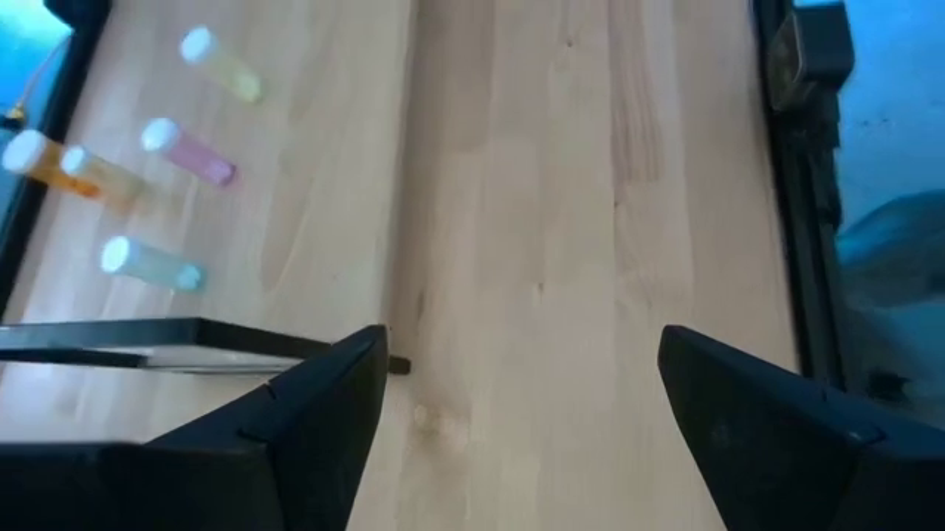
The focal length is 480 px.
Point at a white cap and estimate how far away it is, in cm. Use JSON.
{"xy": [24, 149], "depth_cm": 45.6}
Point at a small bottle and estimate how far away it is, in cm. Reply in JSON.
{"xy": [204, 53], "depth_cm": 34.9}
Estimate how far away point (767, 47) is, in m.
0.326
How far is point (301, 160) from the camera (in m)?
0.367
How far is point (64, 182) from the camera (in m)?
0.488
